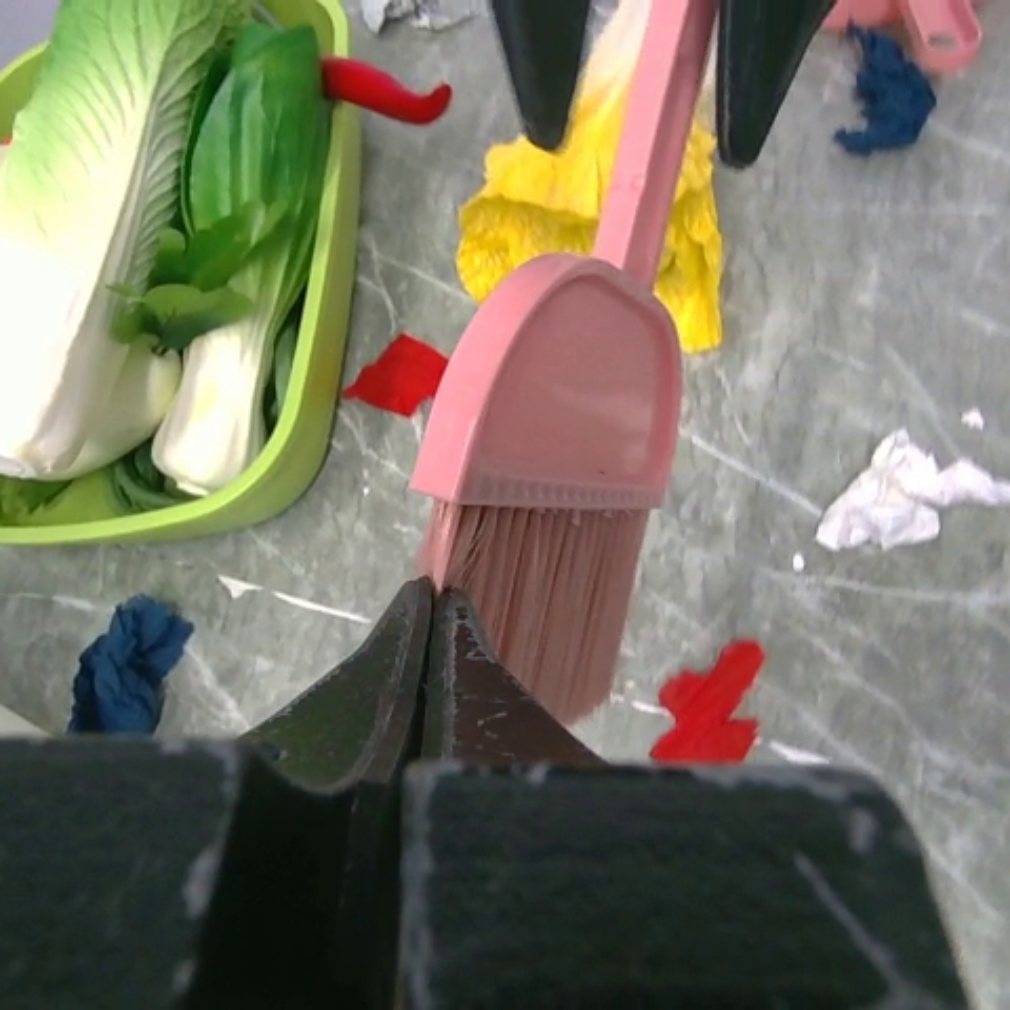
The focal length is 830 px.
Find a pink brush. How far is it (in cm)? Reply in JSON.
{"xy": [543, 468], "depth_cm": 16.6}
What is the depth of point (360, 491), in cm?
46.0
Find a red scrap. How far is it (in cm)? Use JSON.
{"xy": [701, 703], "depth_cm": 37.1}
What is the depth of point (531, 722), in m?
0.09
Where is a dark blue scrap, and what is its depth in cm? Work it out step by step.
Position in the image: (893, 93)
Edges: (856, 90), (935, 100)
Span in the image = √((935 - 856)² + (100 - 90)²) = 80 px
Actual span ≈ 4.1 cm
Depth = focal length · actual span / span in the image = 830 · 4.1 / 80 = 42.5 cm
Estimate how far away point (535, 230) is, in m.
0.44
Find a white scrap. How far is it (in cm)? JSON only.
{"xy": [893, 499], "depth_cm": 36.3}
